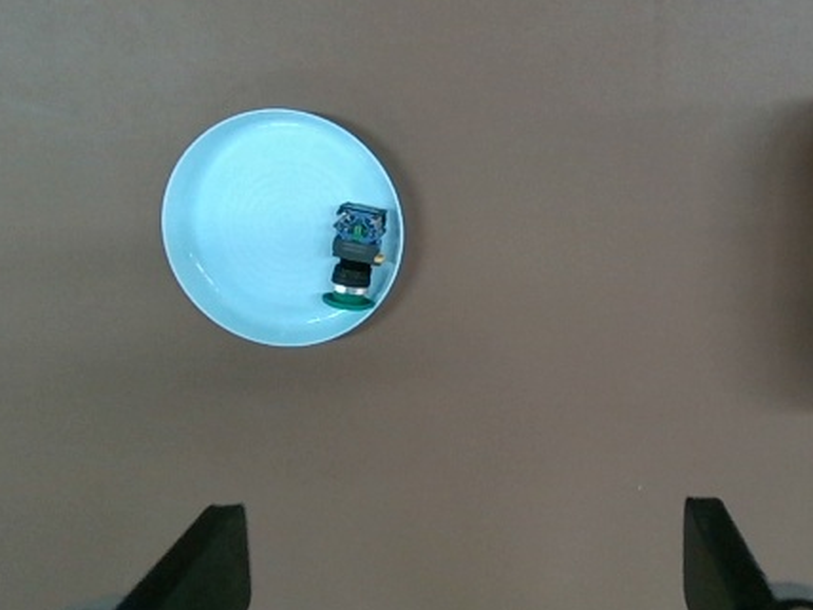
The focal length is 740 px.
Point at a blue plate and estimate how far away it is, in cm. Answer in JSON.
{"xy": [255, 192], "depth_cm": 57.8}
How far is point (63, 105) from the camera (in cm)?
56.7
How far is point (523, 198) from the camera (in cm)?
58.0
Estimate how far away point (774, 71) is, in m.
0.56
